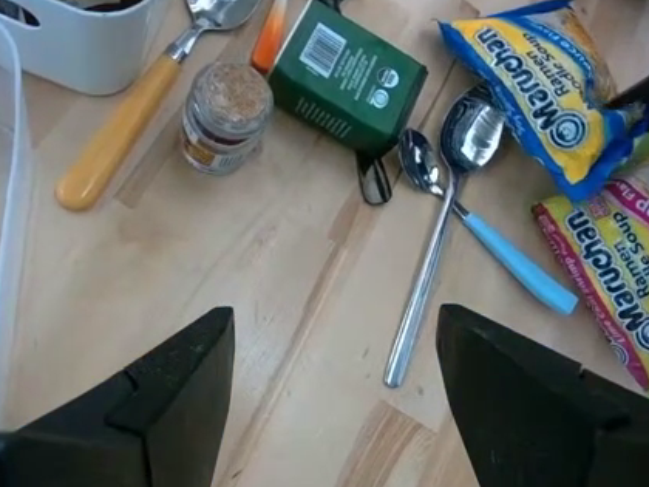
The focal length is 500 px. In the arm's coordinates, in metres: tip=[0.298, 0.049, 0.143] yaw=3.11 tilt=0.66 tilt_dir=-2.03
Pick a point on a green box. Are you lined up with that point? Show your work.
Green box: pixel (345, 79)
Going straight down, the gripper lands at: (219, 348)
Offset right in the picture ≈ 0.060 m
Offset up in the picture ≈ 0.145 m
Picture right, in the arm's axes = (cos(yaw), sin(yaw)) = (cos(3.11), sin(3.11)) = (-1.000, 0.032)
Picture up, in the arm's axes = (-sin(yaw), cos(yaw)) = (-0.032, -1.000)
Move = offset right × picture right + offset up × picture up = 0.060 × (-1.000, 0.032) + 0.145 × (-0.032, -1.000) = (-0.065, -0.143) m
New position = tip + move = (0.298, 0.049) + (-0.065, -0.143) = (0.233, -0.094) m
Distance to move = √((-0.065)² + (-0.143)²) = 0.157 m
Lined up (within 0.02 m)? 0.157 ≥ 0.02, so no
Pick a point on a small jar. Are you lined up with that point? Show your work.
Small jar: pixel (229, 102)
Going straight down, the gripper lands at: (219, 348)
Offset right in the picture ≈ -0.008 m
Offset up in the picture ≈ 0.106 m
Picture right, in the arm's axes = (cos(yaw), sin(yaw)) = (cos(3.11), sin(3.11)) = (-1.000, 0.032)
Picture up, in the arm's axes = (-sin(yaw), cos(yaw)) = (-0.032, -1.000)
Move = offset right × picture right + offset up × picture up = -0.008 × (-1.000, 0.032) + 0.106 × (-0.032, -1.000) = (0.005, -0.106) m
New position = tip + move = (0.298, 0.049) + (0.005, -0.106) = (0.303, -0.057) m
Distance to move = √(0.005² + (-0.106)²) = 0.106 m
Lined up (within 0.02 m)? 0.106 ≥ 0.02, so no
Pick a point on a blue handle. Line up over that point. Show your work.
Blue handle: pixel (533, 279)
Going straight down, the gripper lands at: (219, 348)
Offset right in the picture ≈ 0.196 m
Offset up in the picture ≈ 0.042 m
Picture right, in the arm's axes = (cos(yaw), sin(yaw)) = (cos(3.11), sin(3.11)) = (-1.000, 0.032)
Picture up, in the arm's axes = (-sin(yaw), cos(yaw)) = (-0.032, -1.000)
Move = offset right × picture right + offset up × picture up = 0.196 × (-1.000, 0.032) + 0.042 × (-0.032, -1.000) = (-0.197, -0.036) m
New position = tip + move = (0.298, 0.049) + (-0.197, -0.036) = (0.101, 0.013) m
Distance to move = √((-0.197)² + (-0.036)²) = 0.200 m
Lined up already (within 0.02 m)? 0.200 ≥ 0.02, so no
